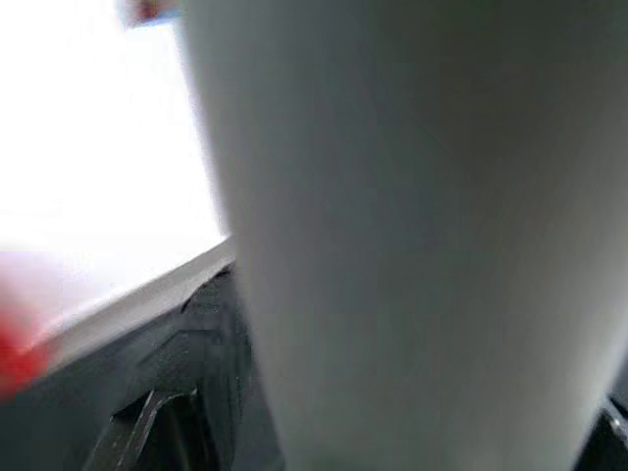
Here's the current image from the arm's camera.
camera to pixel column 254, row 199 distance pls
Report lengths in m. 0.050
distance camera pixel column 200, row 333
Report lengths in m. 0.069
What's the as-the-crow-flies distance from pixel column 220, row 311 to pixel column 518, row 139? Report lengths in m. 0.053
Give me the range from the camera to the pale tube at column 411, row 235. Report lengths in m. 0.043
